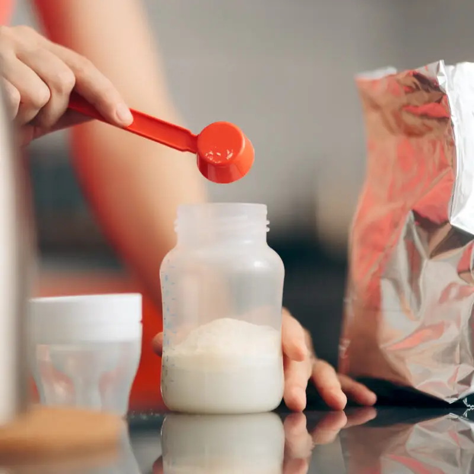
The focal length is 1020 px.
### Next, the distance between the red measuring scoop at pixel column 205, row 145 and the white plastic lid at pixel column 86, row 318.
Best guess: 11.1 cm.

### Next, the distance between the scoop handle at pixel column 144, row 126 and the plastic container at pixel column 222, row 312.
Best guess: 11.3 cm.

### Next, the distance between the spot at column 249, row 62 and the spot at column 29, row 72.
Best guess: 18.9 cm.

